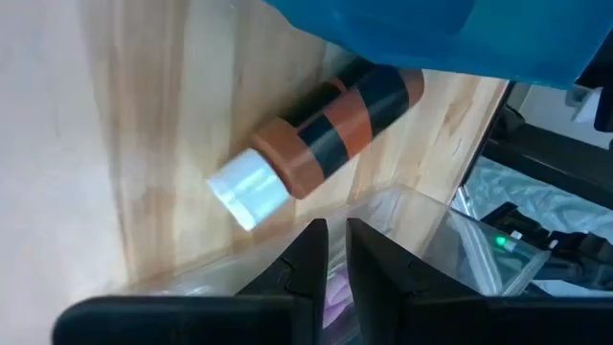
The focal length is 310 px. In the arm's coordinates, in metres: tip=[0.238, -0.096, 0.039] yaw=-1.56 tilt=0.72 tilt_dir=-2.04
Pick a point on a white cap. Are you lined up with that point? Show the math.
White cap: pixel (247, 187)
Going straight down, the gripper lands at: (301, 198)
Offset right in the image ≈ -0.017 m
Offset up in the image ≈ 0.008 m
Image right, in the arm's axes = (cos(yaw), sin(yaw)) = (cos(-1.56), sin(-1.56)) = (0.011, -1.000)
Image up, in the arm's axes = (-sin(yaw), cos(yaw)) = (1.000, 0.011)
Move = offset right · image right + offset up · image up = -0.017 · (0.011, -1.000) + 0.008 · (1.000, 0.011) = (0.008, 0.017) m
Goal = tip + move = (0.238, -0.096) + (0.008, 0.017) = (0.246, -0.079) m
Length of the move = √(0.008² + 0.017²) = 0.019 m
Lined up (within 0.02 m)? 0.019 < 0.02, so yes
